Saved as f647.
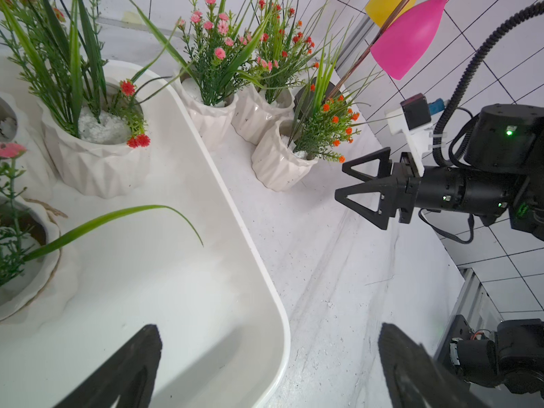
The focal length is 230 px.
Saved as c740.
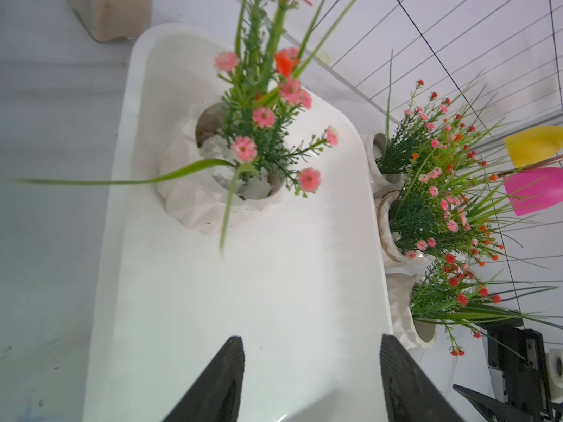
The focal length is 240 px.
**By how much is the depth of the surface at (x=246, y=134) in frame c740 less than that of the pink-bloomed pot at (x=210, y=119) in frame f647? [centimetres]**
17

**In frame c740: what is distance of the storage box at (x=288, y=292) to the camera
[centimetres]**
26

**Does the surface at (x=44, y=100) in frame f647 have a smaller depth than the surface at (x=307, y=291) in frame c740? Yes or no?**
Yes

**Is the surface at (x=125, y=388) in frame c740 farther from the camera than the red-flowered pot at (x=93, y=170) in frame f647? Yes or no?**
No

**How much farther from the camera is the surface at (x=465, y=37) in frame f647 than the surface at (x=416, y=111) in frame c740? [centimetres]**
29

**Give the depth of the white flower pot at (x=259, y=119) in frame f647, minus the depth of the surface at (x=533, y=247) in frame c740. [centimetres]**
-22

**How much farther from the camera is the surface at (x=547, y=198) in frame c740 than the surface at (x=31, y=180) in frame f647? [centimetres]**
22

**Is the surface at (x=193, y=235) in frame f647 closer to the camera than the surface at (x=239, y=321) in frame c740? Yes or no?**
No

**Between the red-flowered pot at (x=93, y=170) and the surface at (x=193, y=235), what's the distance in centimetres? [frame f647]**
12

